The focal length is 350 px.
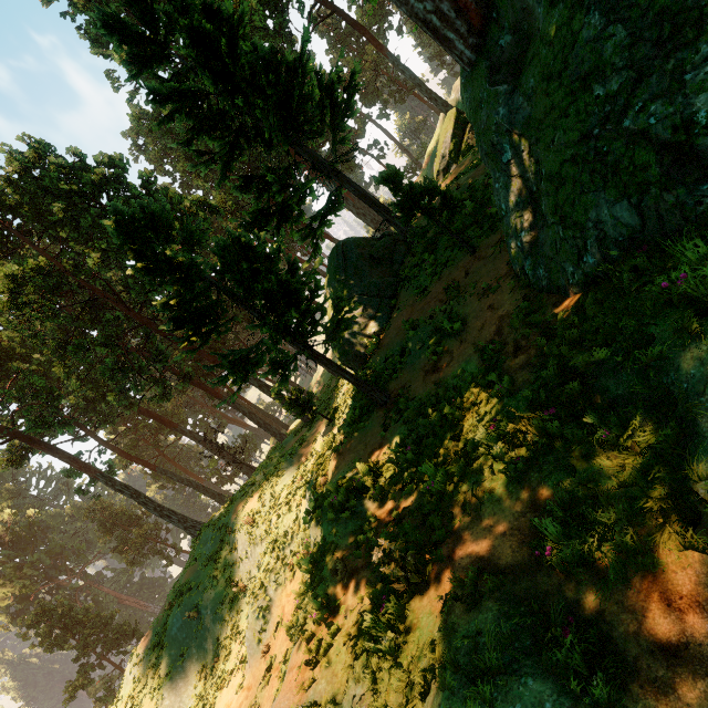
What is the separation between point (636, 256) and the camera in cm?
455

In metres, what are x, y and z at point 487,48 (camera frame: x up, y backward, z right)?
(6.97, -8.07, 3.04)

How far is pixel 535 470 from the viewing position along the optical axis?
478 centimetres

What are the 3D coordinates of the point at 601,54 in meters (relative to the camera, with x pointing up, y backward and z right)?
(3.94, -4.66, 3.25)

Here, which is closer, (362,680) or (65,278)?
(362,680)

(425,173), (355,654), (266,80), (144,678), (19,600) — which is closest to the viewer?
(355,654)

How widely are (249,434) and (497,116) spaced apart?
7997 cm

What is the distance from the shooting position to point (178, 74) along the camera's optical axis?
13.8 metres

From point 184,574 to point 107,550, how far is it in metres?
69.3

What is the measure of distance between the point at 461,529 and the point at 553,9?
8385 millimetres

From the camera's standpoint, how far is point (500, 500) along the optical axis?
4.97 metres

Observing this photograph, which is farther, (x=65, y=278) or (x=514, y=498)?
(x=65, y=278)

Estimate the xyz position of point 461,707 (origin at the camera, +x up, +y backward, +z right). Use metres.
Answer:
(-3.09, -3.10, 0.94)

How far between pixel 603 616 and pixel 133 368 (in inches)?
979

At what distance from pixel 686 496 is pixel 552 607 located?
1.59 m

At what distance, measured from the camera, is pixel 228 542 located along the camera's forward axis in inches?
825

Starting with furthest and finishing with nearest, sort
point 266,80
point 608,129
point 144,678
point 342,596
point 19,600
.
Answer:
point 19,600 > point 144,678 > point 266,80 > point 342,596 > point 608,129

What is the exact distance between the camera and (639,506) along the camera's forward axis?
343 centimetres

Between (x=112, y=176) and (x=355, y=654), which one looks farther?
(x=112, y=176)

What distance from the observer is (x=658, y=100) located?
4016mm

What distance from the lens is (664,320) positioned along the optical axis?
363 cm

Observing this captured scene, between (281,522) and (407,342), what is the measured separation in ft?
32.7

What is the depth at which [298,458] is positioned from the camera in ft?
68.7
